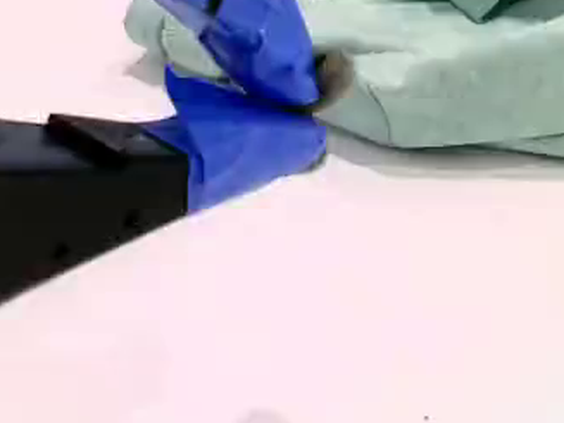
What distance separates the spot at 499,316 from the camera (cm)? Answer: The depth is 17.5 cm.
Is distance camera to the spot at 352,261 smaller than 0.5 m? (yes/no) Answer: Yes
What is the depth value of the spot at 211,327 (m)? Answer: Its depth is about 0.192 m.
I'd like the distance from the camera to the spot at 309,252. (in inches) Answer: Roughly 8.3 in from the viewpoint.
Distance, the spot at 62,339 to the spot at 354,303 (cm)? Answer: I get 7.1 cm.
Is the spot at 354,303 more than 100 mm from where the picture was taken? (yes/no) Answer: Yes
